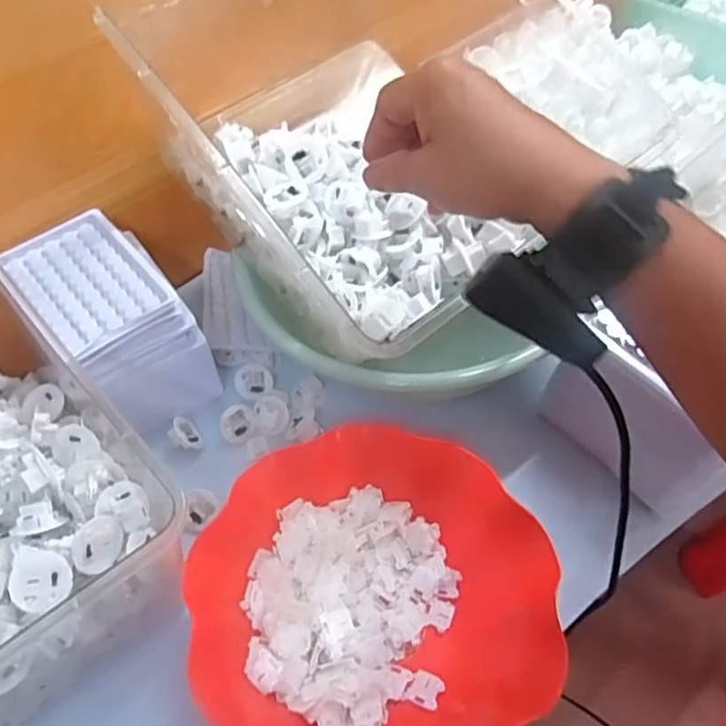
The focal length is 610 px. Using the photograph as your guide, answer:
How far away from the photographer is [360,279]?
45.9 centimetres

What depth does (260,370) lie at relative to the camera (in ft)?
1.74

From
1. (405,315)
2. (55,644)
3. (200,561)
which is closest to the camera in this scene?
(55,644)

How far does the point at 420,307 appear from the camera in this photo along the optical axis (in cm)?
43.5

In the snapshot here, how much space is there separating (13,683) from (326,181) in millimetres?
385

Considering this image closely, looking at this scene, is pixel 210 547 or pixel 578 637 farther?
pixel 578 637

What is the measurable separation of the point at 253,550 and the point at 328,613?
0.07 metres

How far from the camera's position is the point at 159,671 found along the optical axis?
1.325ft

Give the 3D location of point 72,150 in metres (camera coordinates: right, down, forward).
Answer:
(-0.227, -0.165, 0.477)

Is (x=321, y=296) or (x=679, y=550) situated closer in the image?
(x=321, y=296)

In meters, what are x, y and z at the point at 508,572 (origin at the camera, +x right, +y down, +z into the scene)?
(0.096, 0.138, 0.401)

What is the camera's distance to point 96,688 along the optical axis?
1.250ft

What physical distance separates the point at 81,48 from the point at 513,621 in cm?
49.2

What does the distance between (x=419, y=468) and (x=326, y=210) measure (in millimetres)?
204

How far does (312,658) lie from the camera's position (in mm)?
381

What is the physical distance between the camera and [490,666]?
0.38 metres

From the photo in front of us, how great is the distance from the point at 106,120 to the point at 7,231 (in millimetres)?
117

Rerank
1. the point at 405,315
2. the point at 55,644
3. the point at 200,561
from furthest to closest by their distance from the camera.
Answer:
1. the point at 405,315
2. the point at 200,561
3. the point at 55,644

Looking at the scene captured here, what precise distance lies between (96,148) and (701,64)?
2.365ft

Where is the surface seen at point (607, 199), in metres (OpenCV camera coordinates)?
(0.101, -0.068, 0.263)

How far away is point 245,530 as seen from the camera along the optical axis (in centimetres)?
41.0

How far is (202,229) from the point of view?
0.56 metres

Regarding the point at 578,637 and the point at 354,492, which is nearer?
the point at 354,492
